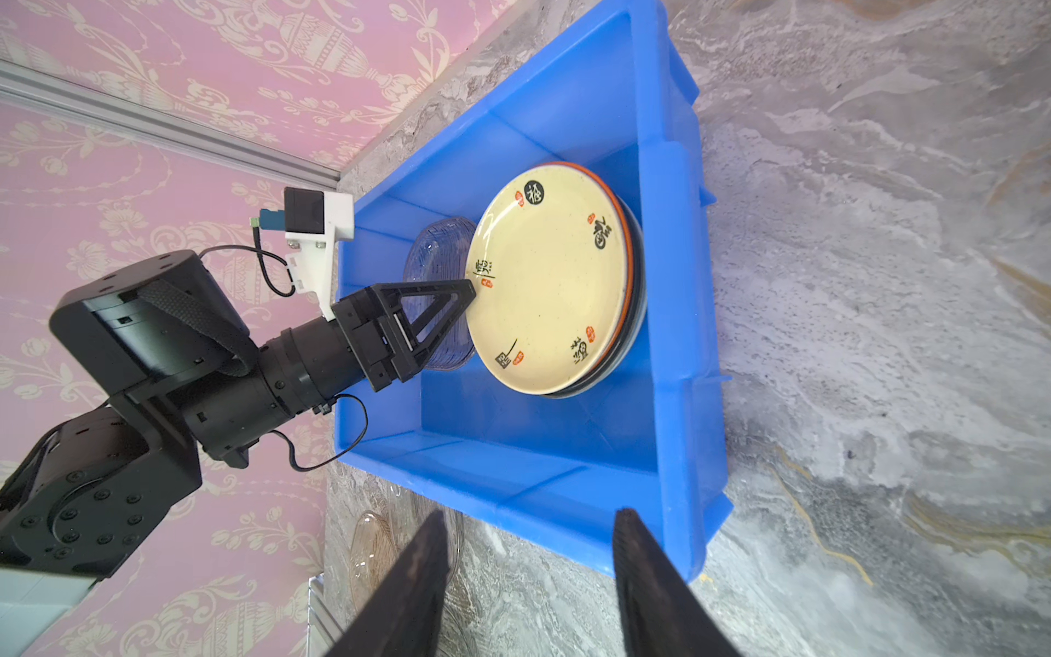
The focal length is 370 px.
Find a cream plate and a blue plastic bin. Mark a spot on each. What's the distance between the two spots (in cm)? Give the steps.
Cream plate: pixel (549, 256), depth ≈ 27.4 cm
Blue plastic bin: pixel (538, 464), depth ≈ 28.1 cm
Offset in the image plane ≈ 14.6 cm
Depth offset = 28.1 - 27.4 = 0.7 cm
Straight-line distance = √(offset in the image plane² + depth offset²) = √(14.6² + 0.7²) = 14.6 cm
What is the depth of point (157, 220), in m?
0.580
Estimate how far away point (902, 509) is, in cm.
16.6
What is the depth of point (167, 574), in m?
0.565
